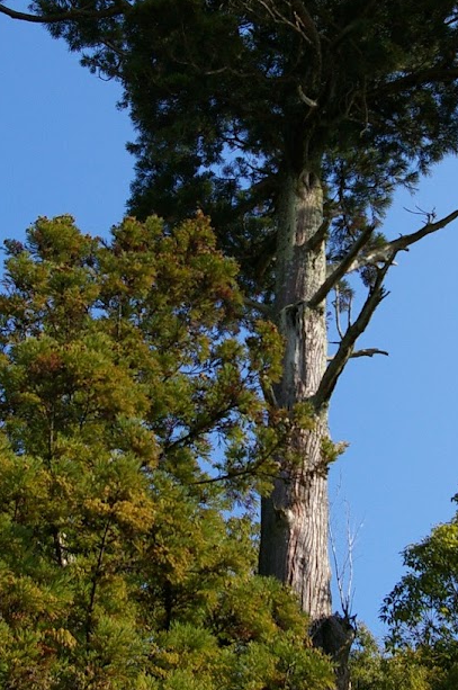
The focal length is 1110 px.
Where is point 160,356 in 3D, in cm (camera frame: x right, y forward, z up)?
(-36, 593, -6)

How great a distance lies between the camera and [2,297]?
6.02 m

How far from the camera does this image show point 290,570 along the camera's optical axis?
25.0ft

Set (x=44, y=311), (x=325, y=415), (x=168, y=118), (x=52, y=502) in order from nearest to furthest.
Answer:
1. (x=52, y=502)
2. (x=44, y=311)
3. (x=325, y=415)
4. (x=168, y=118)

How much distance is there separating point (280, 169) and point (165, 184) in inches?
48.3

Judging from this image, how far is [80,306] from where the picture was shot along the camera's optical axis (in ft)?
18.9

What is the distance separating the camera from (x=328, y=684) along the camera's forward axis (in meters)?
4.79

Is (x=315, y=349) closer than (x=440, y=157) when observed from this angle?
Yes

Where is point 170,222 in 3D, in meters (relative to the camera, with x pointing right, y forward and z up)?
(-0.55, 10.59, 1.17)

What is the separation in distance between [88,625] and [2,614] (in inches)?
15.6

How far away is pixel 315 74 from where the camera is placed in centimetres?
1031

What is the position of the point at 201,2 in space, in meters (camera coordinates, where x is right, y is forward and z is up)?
(-0.24, 9.82, 3.04)

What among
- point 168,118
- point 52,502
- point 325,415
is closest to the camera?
point 52,502

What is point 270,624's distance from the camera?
5.04 metres

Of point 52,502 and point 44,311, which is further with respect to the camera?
point 44,311

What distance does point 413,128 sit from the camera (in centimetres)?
1148

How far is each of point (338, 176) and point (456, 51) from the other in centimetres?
172

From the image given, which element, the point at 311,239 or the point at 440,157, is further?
the point at 440,157

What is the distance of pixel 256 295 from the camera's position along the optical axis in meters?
11.1

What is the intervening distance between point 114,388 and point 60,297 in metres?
0.95

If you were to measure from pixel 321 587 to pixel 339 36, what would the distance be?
5036 millimetres

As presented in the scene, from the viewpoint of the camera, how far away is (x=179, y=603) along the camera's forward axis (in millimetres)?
4836

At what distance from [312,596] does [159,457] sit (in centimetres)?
258
